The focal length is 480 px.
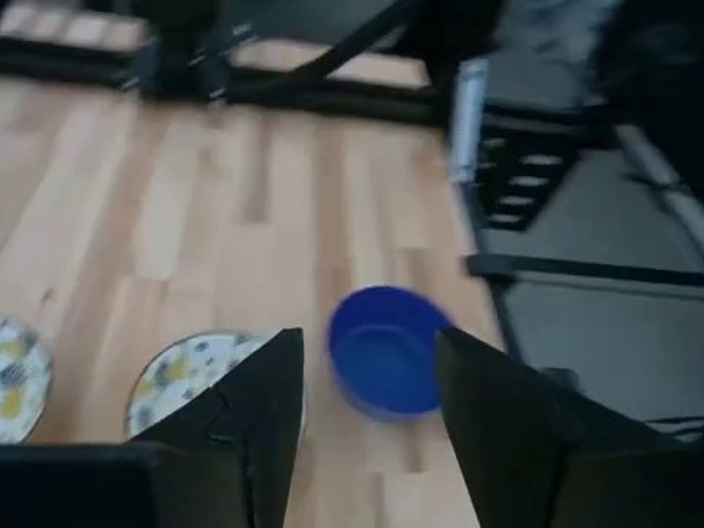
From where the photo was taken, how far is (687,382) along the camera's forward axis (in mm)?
1655

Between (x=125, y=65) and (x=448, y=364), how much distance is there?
0.70m

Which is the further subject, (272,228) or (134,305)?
(272,228)

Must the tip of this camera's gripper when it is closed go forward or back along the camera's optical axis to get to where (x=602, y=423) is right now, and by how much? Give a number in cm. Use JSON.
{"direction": "back", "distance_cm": 4.5}

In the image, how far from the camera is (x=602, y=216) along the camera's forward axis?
2.17m

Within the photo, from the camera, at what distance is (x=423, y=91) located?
0.72 m

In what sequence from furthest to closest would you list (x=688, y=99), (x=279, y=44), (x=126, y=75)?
(x=688, y=99) > (x=279, y=44) > (x=126, y=75)

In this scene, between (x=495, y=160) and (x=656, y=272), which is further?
(x=656, y=272)

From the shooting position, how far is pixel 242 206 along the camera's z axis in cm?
52.6

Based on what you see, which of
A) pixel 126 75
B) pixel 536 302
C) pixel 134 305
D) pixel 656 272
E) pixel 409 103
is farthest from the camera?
pixel 656 272

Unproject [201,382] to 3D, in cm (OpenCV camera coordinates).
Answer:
(-11.9, 9.3, 36.8)

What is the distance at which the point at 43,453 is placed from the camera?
0.03 meters

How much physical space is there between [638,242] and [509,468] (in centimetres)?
237.1

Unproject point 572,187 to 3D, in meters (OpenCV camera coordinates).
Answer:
(1.036, -0.363, 2.280)

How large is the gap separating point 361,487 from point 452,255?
0.28 meters

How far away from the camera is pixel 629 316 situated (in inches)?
71.09

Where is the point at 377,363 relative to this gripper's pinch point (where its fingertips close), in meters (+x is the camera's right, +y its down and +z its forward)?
(0.018, 0.070, 0.322)

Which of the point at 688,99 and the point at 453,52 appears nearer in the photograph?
the point at 453,52

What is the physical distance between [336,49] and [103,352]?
45.0 centimetres

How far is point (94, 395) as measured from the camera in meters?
0.36

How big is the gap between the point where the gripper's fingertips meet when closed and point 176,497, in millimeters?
75

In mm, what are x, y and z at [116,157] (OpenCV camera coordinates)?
(-273, -123, 537)

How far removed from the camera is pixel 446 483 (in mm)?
375

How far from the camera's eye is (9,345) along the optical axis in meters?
0.33

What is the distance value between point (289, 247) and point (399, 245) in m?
0.12

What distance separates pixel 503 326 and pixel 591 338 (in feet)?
4.60

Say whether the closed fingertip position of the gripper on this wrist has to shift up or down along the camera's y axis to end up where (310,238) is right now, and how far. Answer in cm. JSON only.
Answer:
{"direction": "up", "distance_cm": 4.8}
